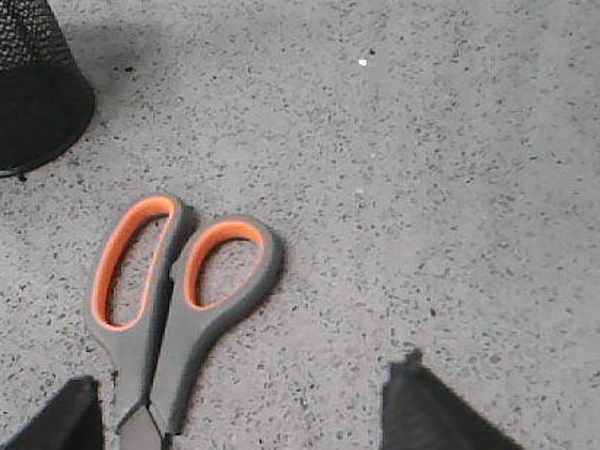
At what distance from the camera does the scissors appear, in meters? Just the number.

0.273

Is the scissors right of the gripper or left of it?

left

